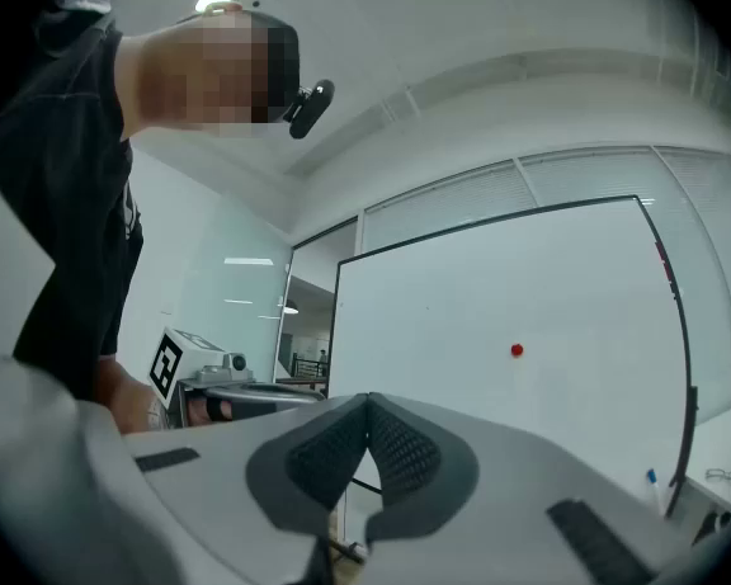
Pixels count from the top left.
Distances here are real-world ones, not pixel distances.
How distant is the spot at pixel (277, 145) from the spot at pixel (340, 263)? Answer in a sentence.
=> It comes to 211.3 centimetres.
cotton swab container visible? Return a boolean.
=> False
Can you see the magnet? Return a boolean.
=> True
